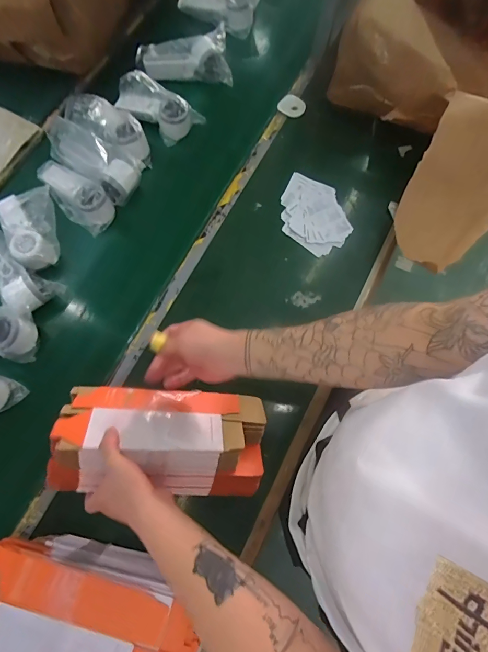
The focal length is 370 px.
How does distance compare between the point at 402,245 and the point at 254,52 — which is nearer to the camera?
the point at 402,245

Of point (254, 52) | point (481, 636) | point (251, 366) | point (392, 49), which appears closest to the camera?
point (481, 636)

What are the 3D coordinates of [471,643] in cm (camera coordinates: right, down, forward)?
(10.5, 14.7, 16.9)

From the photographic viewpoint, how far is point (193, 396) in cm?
55.1

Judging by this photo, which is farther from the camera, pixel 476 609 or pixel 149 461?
pixel 149 461

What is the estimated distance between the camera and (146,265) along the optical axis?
788 millimetres

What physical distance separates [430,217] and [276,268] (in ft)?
0.93

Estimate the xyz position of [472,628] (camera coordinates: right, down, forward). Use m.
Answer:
(0.107, 0.142, 0.172)

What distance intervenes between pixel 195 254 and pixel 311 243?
22.6 centimetres

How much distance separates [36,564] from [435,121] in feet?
3.17

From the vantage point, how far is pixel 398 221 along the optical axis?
2.090 feet

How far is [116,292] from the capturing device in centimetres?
76.9

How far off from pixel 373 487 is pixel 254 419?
0.862ft

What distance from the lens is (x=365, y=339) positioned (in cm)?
38.4

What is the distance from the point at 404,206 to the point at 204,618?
25.39 inches

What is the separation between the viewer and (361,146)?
817 mm

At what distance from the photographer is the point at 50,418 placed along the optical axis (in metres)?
0.73

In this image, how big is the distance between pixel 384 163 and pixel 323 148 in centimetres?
14.1

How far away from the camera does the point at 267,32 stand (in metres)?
1.05

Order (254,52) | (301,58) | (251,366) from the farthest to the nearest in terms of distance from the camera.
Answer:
(301,58) > (254,52) > (251,366)

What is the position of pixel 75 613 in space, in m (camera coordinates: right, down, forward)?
(-0.208, 0.354, 0.451)

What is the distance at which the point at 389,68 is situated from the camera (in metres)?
0.65

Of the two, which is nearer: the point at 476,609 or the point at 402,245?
the point at 476,609
